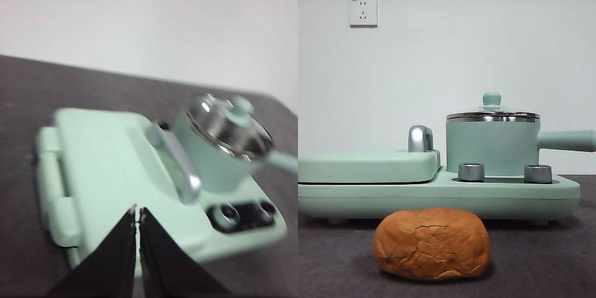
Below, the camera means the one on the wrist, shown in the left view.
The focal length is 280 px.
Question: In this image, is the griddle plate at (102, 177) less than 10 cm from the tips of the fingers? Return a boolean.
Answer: false

